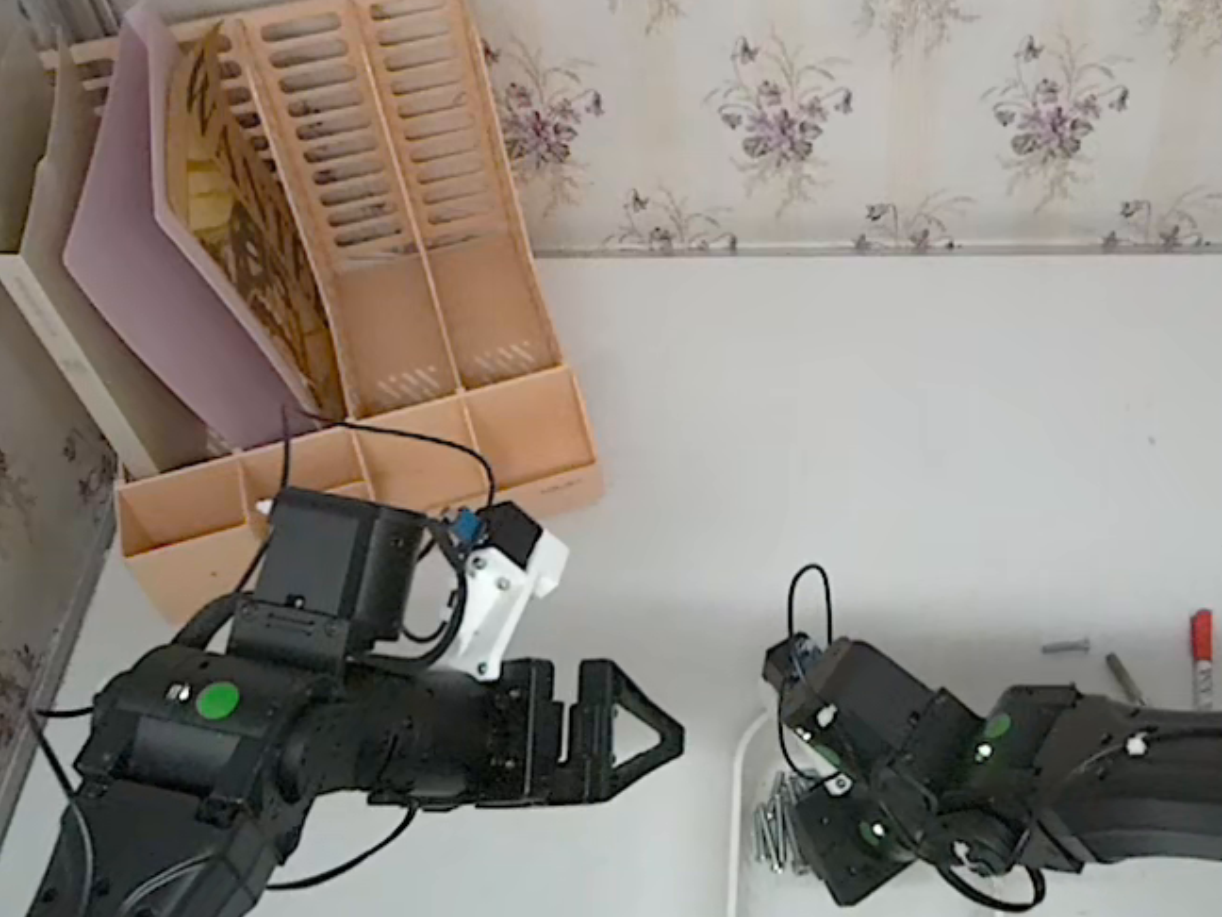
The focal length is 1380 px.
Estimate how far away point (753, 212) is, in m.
1.239
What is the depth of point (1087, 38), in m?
1.121
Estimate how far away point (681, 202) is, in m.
1.230
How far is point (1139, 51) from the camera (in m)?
1.129
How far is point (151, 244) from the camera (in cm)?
83.6
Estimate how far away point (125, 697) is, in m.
0.510
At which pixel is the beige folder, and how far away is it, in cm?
(34, 183), 84.0 cm
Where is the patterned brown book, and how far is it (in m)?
(232, 200), 0.994 m
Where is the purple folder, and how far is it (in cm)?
(131, 257), 86.0 cm
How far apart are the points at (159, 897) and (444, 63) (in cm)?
75.0
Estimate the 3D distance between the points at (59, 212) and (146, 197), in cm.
5.3
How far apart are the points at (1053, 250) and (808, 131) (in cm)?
25.6
